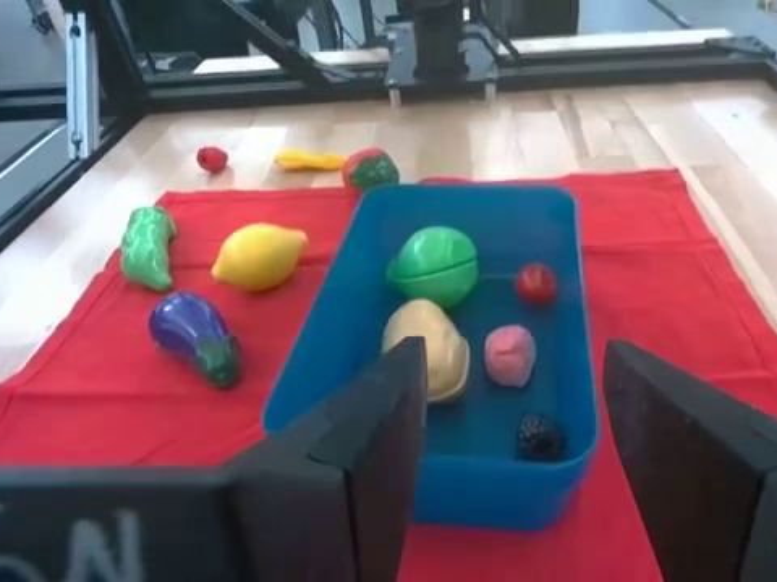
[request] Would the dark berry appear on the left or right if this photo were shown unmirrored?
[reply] right
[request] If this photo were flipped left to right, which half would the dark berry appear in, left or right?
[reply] left
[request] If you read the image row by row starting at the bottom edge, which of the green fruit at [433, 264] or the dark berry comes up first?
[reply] the dark berry
